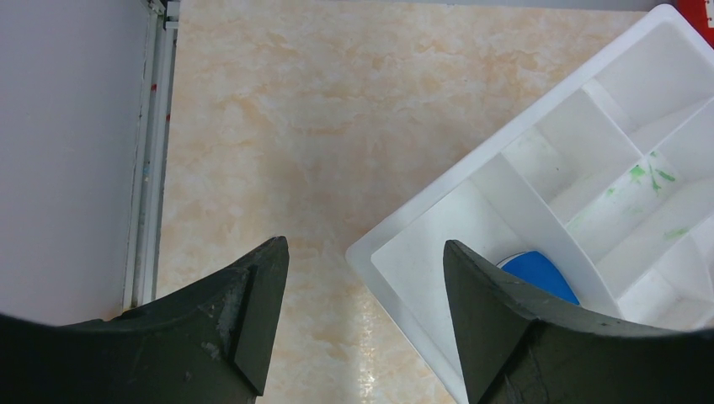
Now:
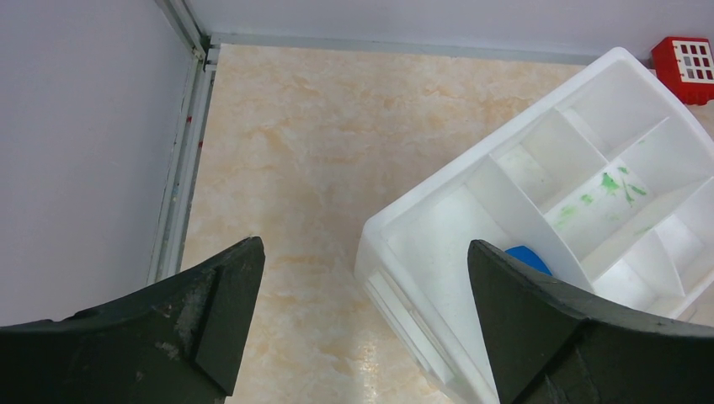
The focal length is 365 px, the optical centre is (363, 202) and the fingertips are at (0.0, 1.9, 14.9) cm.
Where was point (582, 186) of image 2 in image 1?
[609, 183]
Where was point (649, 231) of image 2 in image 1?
[685, 235]
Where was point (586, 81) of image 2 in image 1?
[621, 52]
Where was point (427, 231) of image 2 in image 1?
[425, 233]
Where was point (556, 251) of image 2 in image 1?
[572, 256]
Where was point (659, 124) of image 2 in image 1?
[705, 105]
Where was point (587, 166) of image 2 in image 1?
[616, 159]
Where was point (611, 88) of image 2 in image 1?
[649, 57]
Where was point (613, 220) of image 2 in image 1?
[636, 212]
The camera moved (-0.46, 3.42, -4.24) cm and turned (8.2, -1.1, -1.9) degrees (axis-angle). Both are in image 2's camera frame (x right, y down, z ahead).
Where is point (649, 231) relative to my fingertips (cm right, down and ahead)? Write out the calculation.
In image 1: (685, 235)
Lens distortion: small
Corrected for the turn = (685, 235) rotated by (-8.2, 1.1, 1.9) degrees = (704, 301)
Shift in y = 301 − 231 = 70 px
Pixels from centre = 301 − 202 = 99 px
Depth = (focal length × move down − pixels from centre × move ahead) / shift = (365 × 3.42 − 99 × (-4.24)) / 70 = (1248.3 − (-419.76)) / 70 = 1668.06 / 70 = 23.8 cm
Right of the camera ≈ 18.9 cm
Down from the camera ≈ 2.0 cm
Offset = (right, down, depth) − fingertips = (18.9, 2.0, 23.8) − (0.0, 1.9, 14.9) = (18.9, 0.1, 8.9) cm
Between the fingers? no
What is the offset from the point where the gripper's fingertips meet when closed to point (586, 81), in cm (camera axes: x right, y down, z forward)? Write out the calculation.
In image 1: (621, 52)
Lens distortion: small
Corrected for the turn = (621, 52) rotated by (-8.2, 1.1, 1.9) degrees = (624, 117)
Shift in x = 624 − 586 = 38 px
Pixels from centre = 624 − 363 = 261 px
Depth = (focal length × move right − pixels from centre × move ahead) / shift = (365 × (-0.46) − 261 × (-4.24)) / 38 = (-167.9 − (-1106.64)) / 38 = 938.74 / 38 = 24.7 cm
Right of the camera ≈ 15.3 cm
Down from the camera ≈ -8.3 cm
Offset = (right, down, depth) − fingertips = (15.3, -8.3, 24.7) − (0.0, 1.9, 14.9) = (15.3, -10.2, 9.8) cm
Between the fingers? no
